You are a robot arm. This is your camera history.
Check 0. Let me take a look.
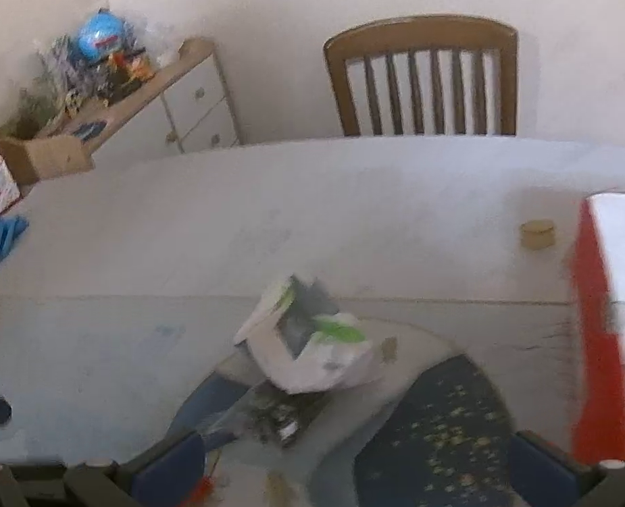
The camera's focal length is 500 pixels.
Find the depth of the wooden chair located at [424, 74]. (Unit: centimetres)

approximately 119.0 cm

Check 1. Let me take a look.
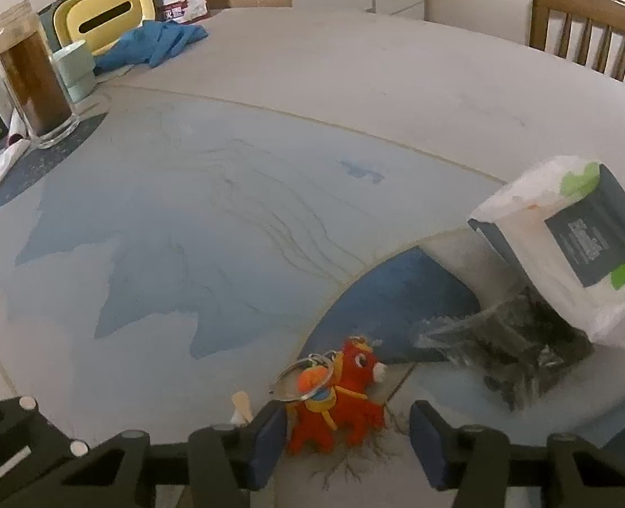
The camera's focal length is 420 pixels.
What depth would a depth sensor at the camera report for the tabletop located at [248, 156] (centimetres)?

approximately 31.0 cm

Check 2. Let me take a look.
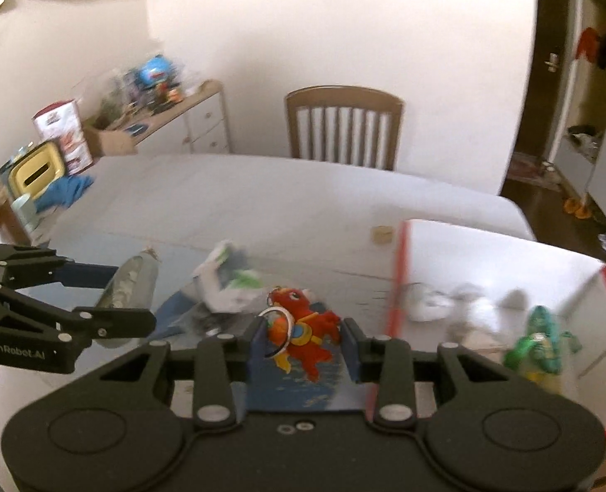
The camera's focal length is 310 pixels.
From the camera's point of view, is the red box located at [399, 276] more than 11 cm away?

yes

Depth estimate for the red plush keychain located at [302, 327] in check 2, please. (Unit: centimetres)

approximately 13.7 cm

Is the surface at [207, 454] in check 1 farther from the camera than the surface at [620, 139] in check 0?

no

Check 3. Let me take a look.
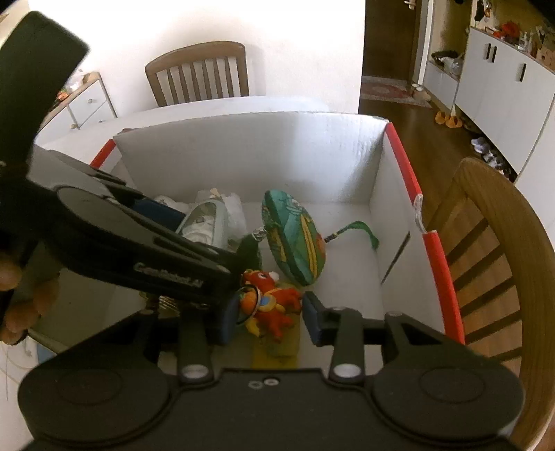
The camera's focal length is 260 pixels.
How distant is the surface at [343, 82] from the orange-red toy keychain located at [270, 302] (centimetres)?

approximately 122.8 cm

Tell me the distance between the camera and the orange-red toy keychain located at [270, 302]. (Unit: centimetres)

approximately 13.8 cm

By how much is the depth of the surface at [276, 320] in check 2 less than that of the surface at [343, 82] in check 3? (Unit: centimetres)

89.7 cm

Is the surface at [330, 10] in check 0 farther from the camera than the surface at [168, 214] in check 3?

yes

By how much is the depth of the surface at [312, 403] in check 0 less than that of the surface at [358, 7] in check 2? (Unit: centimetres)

55.9 cm

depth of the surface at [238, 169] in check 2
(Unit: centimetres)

approximately 64.1 cm

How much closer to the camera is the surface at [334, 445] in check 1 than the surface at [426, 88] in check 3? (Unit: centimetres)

187.6 cm

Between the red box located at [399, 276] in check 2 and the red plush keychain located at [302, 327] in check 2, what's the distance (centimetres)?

approximately 16.8 cm

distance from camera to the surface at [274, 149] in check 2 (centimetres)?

approximately 137.4 cm

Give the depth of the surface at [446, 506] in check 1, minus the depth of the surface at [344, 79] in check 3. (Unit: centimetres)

-88.9 cm

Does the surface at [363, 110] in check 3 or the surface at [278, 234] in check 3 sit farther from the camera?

the surface at [363, 110] in check 3

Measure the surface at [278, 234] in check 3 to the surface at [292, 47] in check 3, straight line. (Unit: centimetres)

approximately 109.9 cm

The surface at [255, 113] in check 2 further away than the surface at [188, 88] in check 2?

yes

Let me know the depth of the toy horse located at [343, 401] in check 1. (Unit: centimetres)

approximately 15.6 cm

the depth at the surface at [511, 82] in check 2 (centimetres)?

approximately 88.9 cm

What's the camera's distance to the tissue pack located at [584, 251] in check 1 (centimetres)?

approximately 15.3 cm

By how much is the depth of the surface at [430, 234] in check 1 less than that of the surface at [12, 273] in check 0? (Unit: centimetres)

39.2 cm

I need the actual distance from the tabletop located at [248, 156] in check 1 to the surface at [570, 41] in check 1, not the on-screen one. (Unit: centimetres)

approximately 99.0 cm

